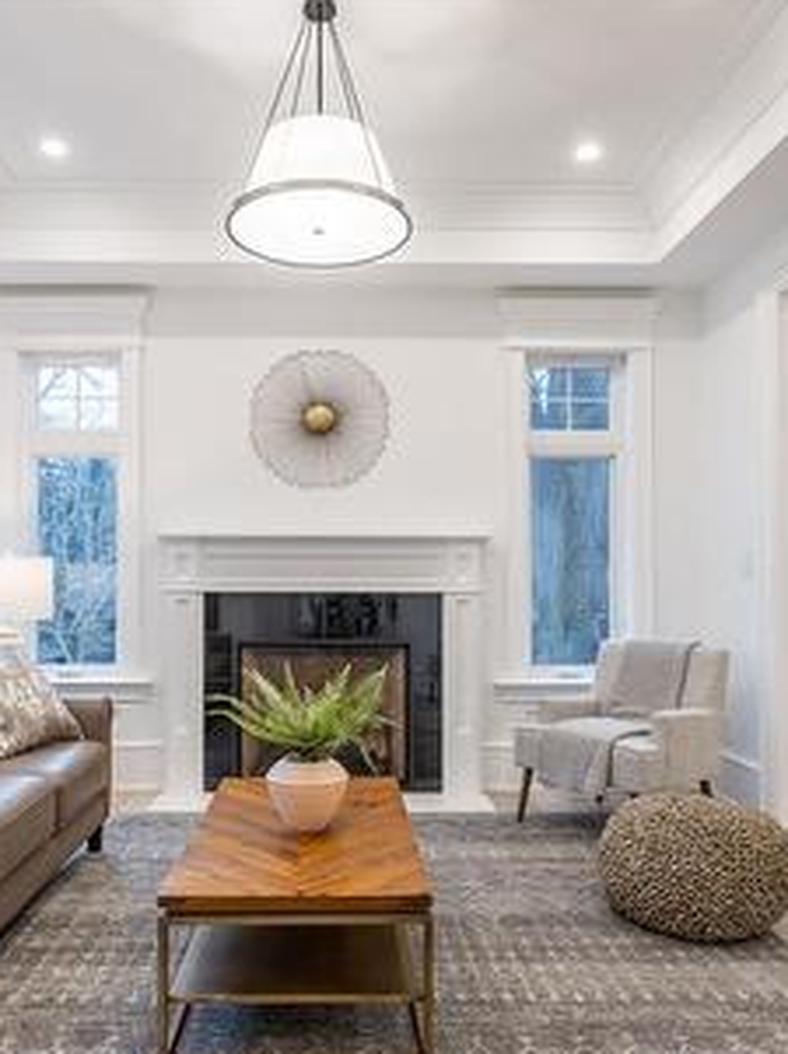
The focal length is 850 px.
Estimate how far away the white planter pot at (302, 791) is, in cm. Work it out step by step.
Edges: (266, 786), (349, 786)
True span ≈ 23.6 cm
Apparent span = 349 - 266 = 83 px
Distance = focal length * true span / apparent span = 850 * 23.6 / 83 = 241.7 cm
